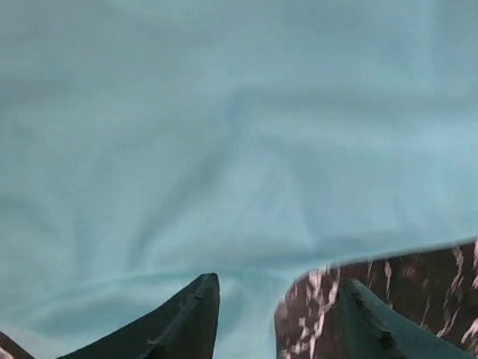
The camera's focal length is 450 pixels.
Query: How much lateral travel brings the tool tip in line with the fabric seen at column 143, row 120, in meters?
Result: My estimate is 0.077 m to the left.
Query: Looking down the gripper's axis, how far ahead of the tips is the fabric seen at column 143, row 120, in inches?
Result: Roughly 4.9 in.
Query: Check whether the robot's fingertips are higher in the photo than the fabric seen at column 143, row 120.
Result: No.
